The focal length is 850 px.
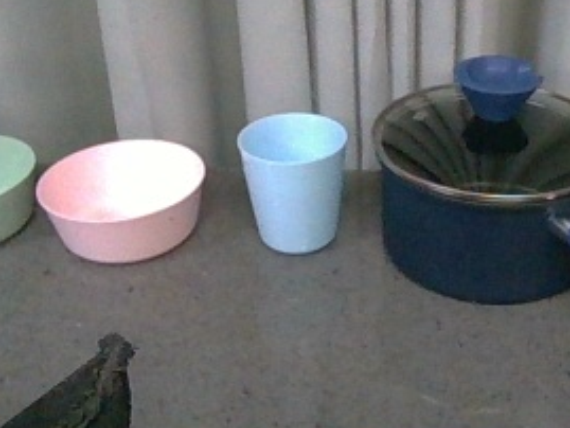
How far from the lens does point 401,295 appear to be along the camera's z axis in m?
0.564

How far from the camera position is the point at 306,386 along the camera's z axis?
19.56 inches

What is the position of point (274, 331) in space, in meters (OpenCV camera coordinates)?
(-0.005, 0.074, 0.542)

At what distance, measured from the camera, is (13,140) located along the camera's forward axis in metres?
0.699

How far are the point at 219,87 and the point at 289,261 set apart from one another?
0.179m

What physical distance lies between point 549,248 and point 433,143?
0.361 feet

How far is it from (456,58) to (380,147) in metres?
0.146

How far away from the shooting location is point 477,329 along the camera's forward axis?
528mm

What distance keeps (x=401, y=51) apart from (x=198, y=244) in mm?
213

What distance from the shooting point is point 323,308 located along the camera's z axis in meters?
0.559

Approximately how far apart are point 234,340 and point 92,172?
0.695ft

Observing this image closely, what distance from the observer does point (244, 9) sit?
63.3cm

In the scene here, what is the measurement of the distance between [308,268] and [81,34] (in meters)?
0.280

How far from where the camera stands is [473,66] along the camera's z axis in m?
0.569

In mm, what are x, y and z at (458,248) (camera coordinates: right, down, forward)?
(111, 22, 530)

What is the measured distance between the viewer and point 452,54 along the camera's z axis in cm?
64.7

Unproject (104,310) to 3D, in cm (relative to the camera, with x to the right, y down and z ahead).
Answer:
(-11.5, 6.2, 57.2)

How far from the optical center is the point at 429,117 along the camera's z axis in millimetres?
596
